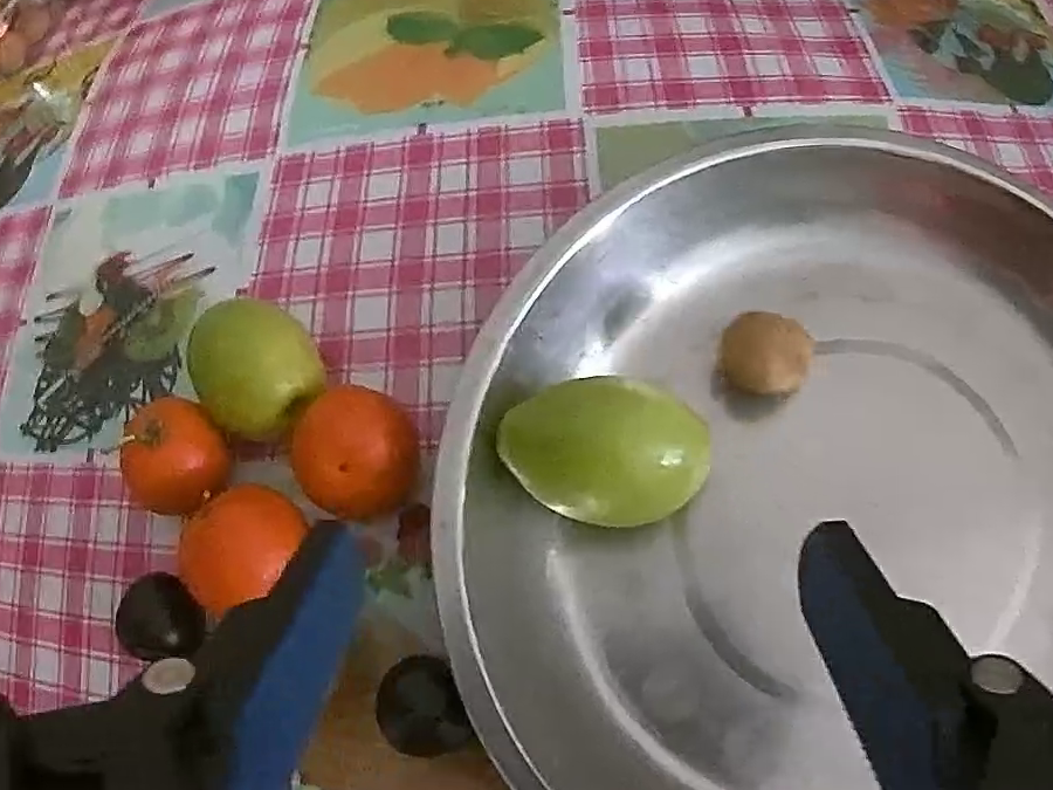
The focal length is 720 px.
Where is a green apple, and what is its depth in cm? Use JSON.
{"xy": [255, 363], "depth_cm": 18.9}
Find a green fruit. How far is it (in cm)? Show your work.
Location: (606, 451)
Edges: (497, 430), (709, 472)
Size in pixels = sqrt((709 - 497)**2 + (472 - 430)**2) = 216 px
Actual size ~ 5.5 cm
Distance = focal length * actual size / size in pixels = 720 * 5.5 / 216 = 18.3 cm
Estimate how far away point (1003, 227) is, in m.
0.206
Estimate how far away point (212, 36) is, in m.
0.304
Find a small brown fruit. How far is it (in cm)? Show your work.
Location: (764, 351)
Edges: (718, 351), (812, 361)
Size in pixels = sqrt((812 - 718)**2 + (361 - 351)**2) = 95 px
Actual size ~ 2.8 cm
Distance = focal length * actual size / size in pixels = 720 * 2.8 / 95 = 21.2 cm
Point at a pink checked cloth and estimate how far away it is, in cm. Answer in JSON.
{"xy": [393, 232], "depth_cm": 24.5}
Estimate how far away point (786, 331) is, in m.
0.204
